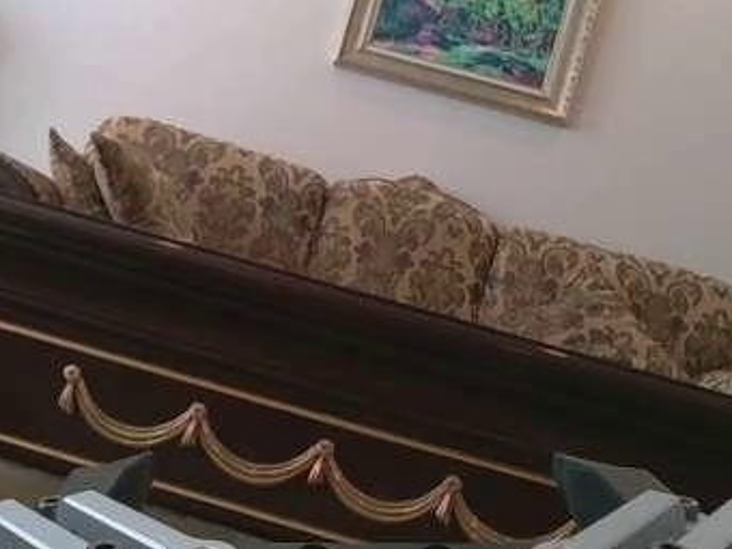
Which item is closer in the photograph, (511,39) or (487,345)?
(487,345)

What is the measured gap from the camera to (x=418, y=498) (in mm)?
694

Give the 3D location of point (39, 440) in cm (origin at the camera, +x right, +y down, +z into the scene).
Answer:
(-27.6, 14.0, 69.5)

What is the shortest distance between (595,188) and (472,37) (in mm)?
649

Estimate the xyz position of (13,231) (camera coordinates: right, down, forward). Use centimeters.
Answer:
(-29.1, -3.6, 68.0)

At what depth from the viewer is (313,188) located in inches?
100.14

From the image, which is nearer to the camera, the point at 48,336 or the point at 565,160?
the point at 48,336

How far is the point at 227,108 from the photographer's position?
2832mm

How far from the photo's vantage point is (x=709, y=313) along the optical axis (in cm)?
247.4

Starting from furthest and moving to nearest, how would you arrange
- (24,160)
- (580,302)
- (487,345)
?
(24,160) > (580,302) > (487,345)

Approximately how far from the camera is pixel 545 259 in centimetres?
249.8

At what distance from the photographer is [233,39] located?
2852 millimetres

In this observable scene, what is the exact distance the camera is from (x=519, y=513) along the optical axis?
69.3 cm

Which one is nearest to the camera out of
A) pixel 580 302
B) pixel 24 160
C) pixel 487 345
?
pixel 487 345

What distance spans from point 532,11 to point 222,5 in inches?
41.31

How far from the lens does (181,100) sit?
2.832m

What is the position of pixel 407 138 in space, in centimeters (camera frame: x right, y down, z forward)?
(13.7, -45.4, 283.5)

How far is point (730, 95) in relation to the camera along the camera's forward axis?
9.375 feet

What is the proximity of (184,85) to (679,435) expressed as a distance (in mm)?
2448

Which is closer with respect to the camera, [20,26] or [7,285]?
[7,285]

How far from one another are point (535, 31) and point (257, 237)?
1.201 meters

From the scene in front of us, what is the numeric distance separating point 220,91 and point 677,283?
1.575 m

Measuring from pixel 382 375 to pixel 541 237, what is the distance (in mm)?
1945
